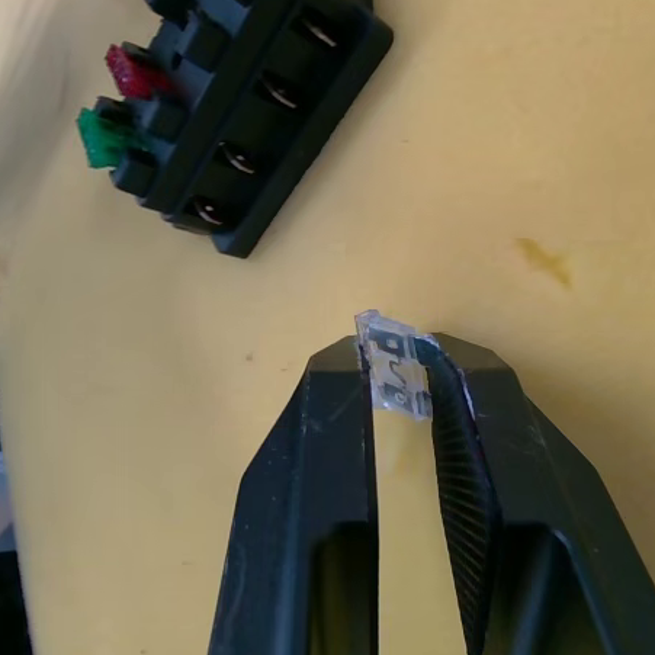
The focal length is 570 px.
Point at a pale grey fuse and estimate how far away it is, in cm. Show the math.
Pixel: (398, 372)
Endpoints: (387, 318), (400, 411)
Size in pixels = √((400 − 387)² + (411 − 318)²) = 94 px
True size ≈ 1.7 cm
Depth = focal length × true size / size in pixels = 570 × 1.7 / 94 = 10.3 cm
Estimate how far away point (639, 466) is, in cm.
7.7
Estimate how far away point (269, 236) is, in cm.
14.2
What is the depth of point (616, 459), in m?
0.079
